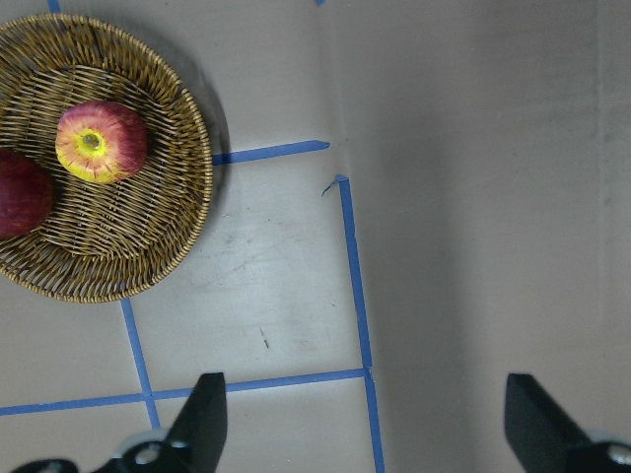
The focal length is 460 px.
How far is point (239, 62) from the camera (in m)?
0.410
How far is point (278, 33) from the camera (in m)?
0.403
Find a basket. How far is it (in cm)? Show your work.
Pixel: (112, 238)
Endpoints: (105, 23), (105, 301)
Size in pixels = 301 - 23 = 278 px
Actual size ~ 24.6 cm
Distance = focal length * actual size / size in pixels = 460 * 24.6 / 278 = 40.7 cm
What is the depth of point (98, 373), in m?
0.493
